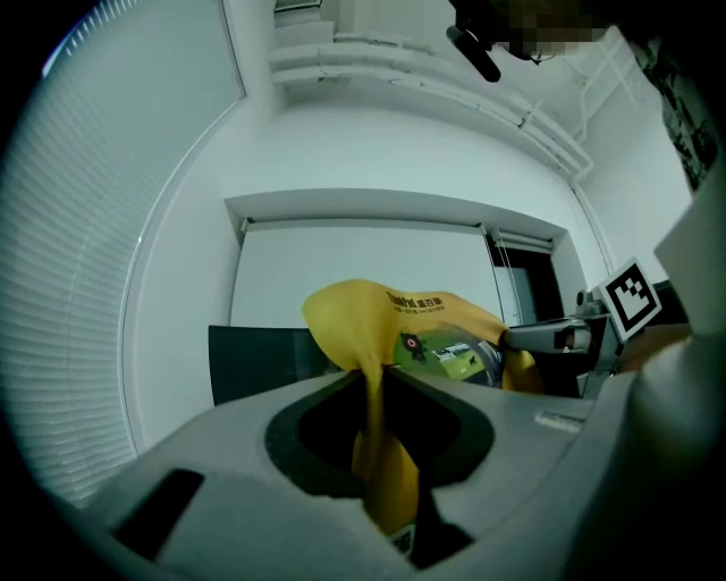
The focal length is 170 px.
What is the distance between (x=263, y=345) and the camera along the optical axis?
0.968ft

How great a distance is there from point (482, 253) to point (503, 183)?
520mm

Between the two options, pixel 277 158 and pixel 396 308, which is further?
pixel 277 158

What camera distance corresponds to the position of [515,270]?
100.2 cm

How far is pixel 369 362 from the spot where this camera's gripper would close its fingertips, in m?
0.008

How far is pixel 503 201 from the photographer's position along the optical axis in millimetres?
738

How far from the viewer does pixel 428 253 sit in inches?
30.11

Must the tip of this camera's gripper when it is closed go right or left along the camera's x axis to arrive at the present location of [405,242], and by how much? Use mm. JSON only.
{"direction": "right", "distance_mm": 174}

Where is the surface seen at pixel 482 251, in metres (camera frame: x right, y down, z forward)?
(0.623, -0.198, 0.807)

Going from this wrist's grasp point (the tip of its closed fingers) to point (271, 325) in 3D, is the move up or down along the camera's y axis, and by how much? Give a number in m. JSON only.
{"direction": "down", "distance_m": 0.091}

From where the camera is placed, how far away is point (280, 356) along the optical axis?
293 millimetres

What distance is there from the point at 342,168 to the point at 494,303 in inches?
37.93

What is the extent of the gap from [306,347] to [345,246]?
523mm

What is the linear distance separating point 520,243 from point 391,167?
988 mm

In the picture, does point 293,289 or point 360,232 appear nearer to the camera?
point 293,289

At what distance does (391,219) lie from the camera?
0.805 meters

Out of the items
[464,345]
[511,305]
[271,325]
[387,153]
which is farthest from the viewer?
[511,305]

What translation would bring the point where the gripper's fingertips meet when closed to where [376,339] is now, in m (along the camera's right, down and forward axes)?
(-0.001, -0.016, 0.012)

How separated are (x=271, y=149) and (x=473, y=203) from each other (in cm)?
108.7

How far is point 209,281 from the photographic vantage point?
0.527 m

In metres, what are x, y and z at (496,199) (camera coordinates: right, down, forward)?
(0.701, -0.482, 0.733)

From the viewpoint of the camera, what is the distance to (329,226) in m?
0.757

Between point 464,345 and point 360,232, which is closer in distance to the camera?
point 464,345

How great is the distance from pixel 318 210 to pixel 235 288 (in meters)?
0.510

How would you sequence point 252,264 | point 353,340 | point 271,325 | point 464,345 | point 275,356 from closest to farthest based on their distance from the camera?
point 353,340 → point 464,345 → point 275,356 → point 271,325 → point 252,264

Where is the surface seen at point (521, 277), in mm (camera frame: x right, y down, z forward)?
(1135, -80, 1005)

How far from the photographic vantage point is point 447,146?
2.764ft
